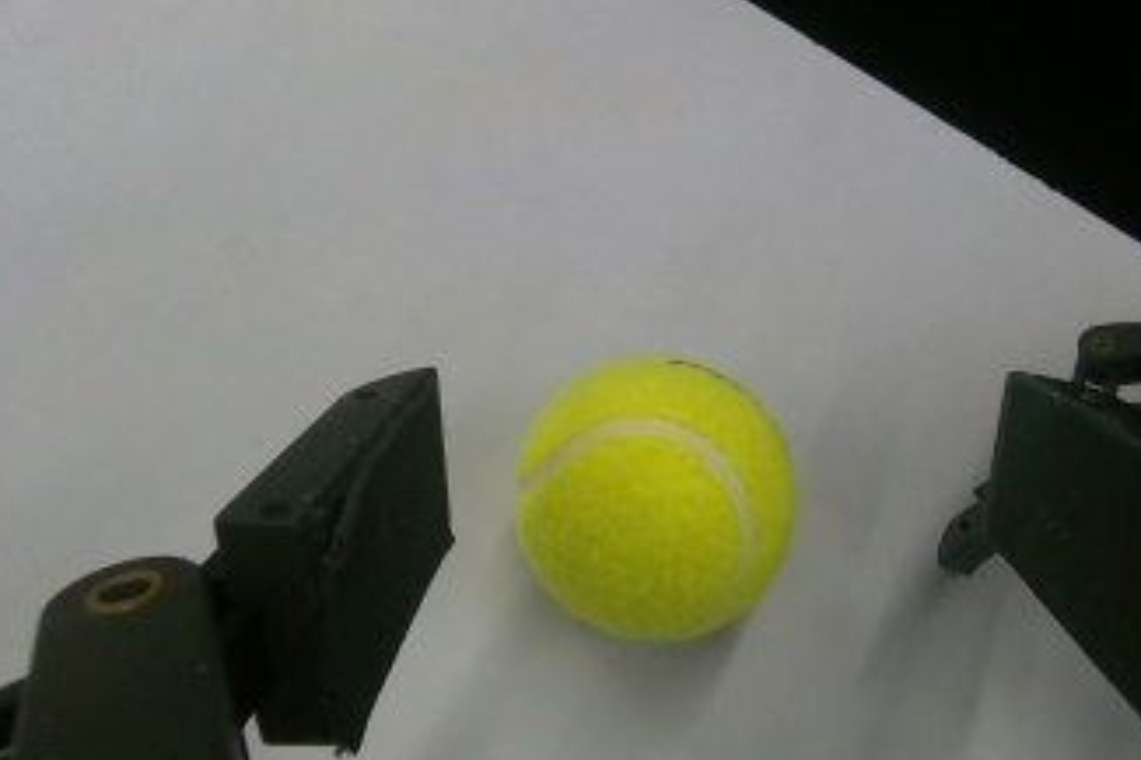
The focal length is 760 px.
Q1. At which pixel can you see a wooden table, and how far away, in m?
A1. I don't see a wooden table.

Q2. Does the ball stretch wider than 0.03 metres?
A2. Yes.

